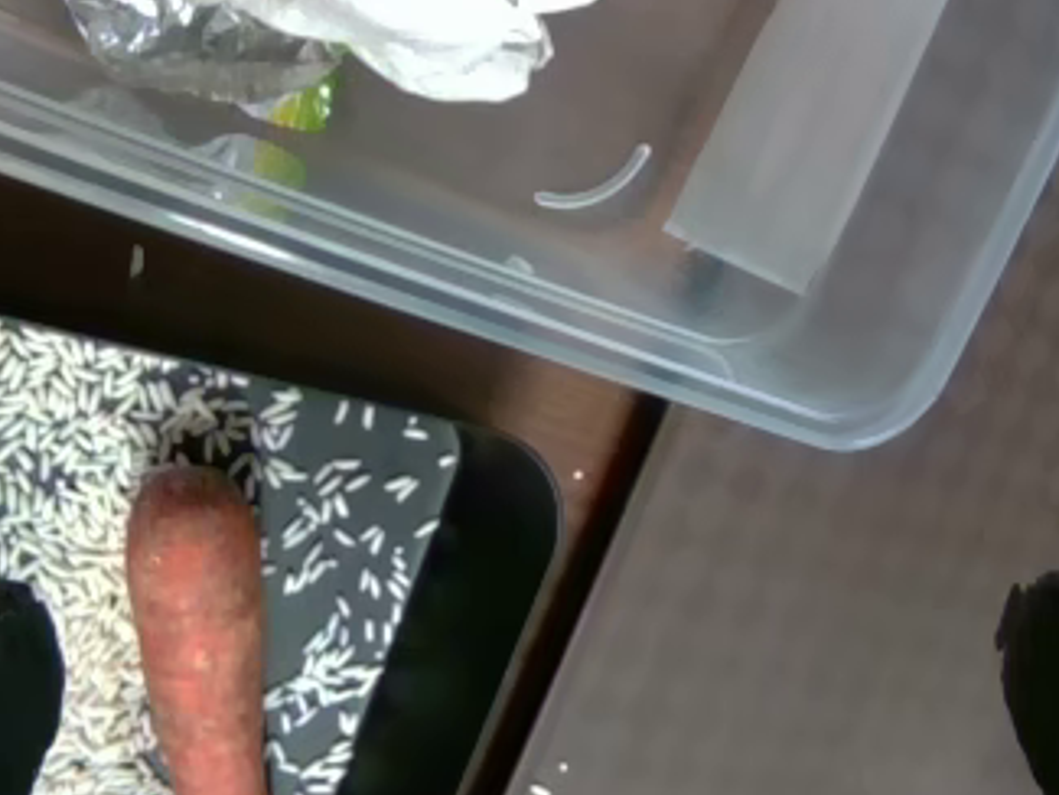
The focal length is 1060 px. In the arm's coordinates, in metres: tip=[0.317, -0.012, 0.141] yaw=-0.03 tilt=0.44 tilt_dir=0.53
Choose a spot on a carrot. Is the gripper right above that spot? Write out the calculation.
Carrot: at (193, 539)
Going straight down, the gripper lands at: (263, 264)
Error right in the image ≈ -0.020 m
Error up in the image ≈ -0.049 m
Image right, in the arm's axes = (cos(yaw), sin(yaw)) = (cos(-0.03), sin(-0.03)) = (1.000, -0.030)
Image up, in the arm's axes = (-sin(yaw), cos(yaw)) = (0.030, 1.000)
Move = error right × image right + error up × image up = -0.020 × (1.000, -0.030) + (-0.049) × (0.030, 1.000) = (-0.021, -0.048) m
Goal = tip + move = (0.317, -0.012) + (-0.021, -0.048) = (0.296, -0.060) m
Distance to move = √((-0.021)² + (-0.048)²) = 0.052 m
Lined up (within 0.02 m)? 0.052 ≥ 0.02, so no
